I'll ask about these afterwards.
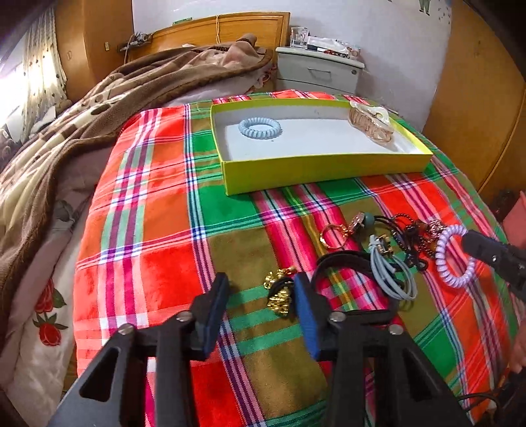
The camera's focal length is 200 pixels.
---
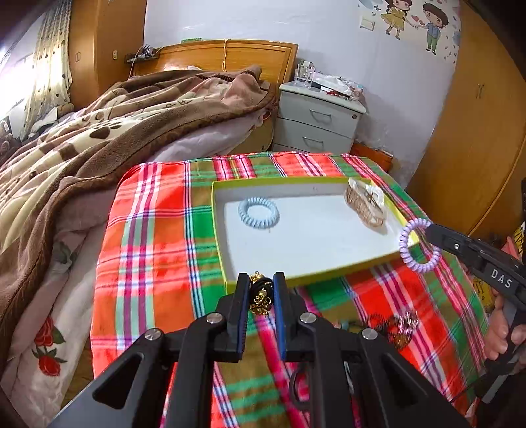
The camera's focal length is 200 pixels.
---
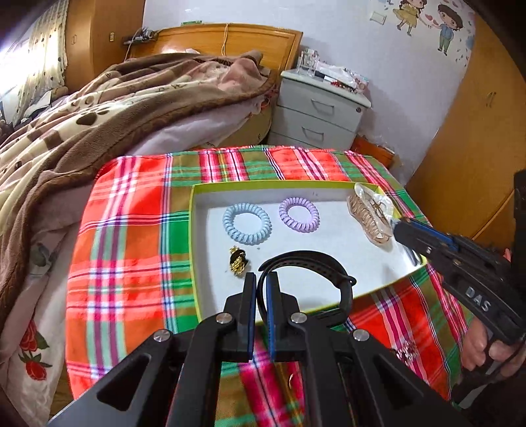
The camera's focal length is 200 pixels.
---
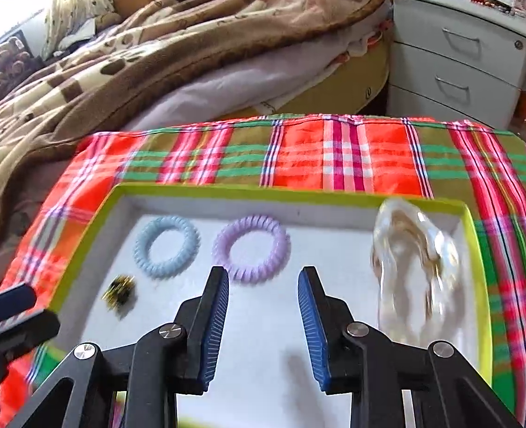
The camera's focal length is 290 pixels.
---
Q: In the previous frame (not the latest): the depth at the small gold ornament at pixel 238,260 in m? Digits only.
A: 0.182
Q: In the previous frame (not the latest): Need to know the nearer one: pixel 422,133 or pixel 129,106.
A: pixel 129,106
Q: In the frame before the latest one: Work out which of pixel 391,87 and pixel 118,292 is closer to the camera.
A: pixel 118,292
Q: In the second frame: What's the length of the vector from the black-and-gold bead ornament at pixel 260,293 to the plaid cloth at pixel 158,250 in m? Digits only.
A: 0.152
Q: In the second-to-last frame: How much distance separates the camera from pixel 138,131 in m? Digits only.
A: 0.346
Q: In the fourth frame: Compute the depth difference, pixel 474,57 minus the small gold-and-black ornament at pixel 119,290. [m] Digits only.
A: 0.300
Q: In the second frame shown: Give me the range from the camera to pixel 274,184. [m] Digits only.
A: 0.284
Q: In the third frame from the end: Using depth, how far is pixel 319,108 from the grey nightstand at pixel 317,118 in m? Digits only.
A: 0.052
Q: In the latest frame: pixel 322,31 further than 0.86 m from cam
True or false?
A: False
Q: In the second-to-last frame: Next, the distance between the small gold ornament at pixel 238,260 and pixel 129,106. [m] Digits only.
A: 0.451
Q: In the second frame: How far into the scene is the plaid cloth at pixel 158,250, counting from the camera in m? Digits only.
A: 0.211
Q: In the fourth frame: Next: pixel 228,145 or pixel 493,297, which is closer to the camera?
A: pixel 493,297
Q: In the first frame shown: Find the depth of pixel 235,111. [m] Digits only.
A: 0.241
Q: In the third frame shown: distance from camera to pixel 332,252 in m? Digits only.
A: 0.222
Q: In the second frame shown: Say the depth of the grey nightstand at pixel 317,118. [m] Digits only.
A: 0.802
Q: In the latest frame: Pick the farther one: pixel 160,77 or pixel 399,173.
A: pixel 160,77
